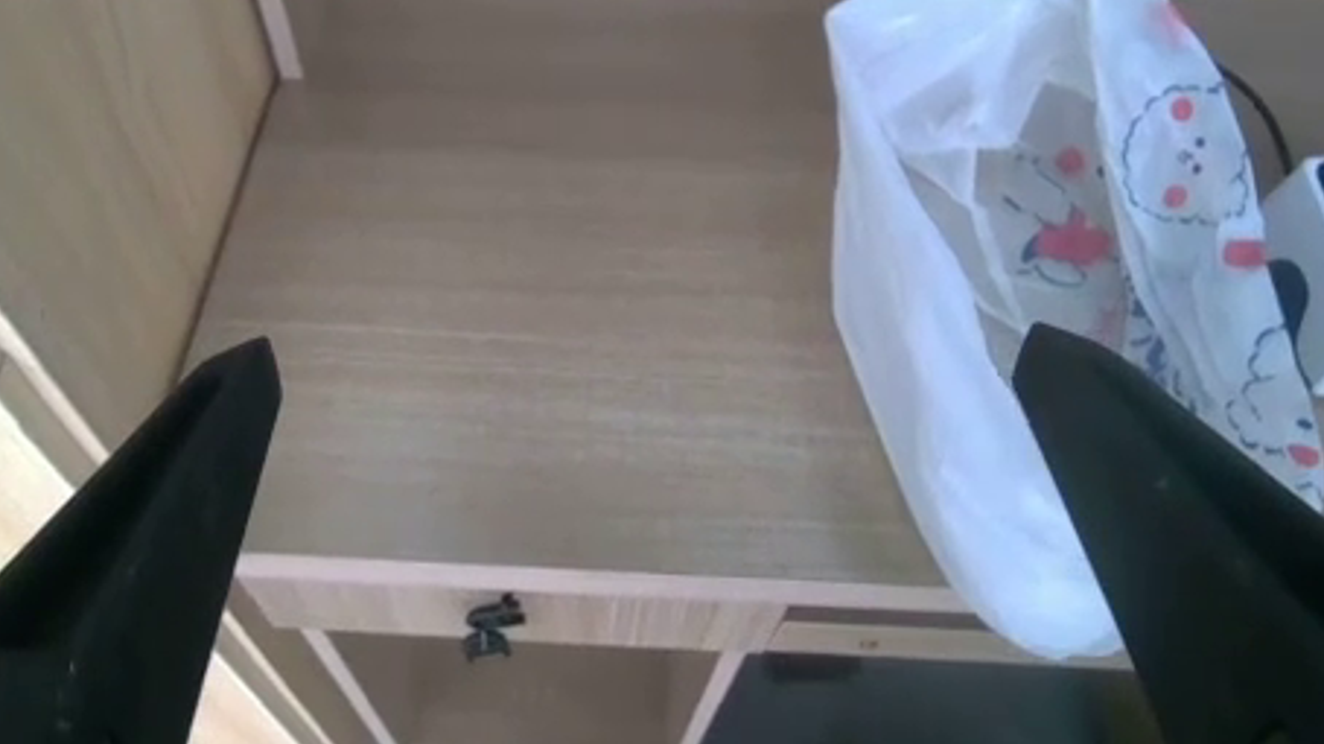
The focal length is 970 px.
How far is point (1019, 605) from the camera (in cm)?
37.3
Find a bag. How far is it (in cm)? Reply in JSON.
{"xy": [1042, 202], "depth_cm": 53.1}
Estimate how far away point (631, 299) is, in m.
0.499
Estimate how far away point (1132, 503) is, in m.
0.104
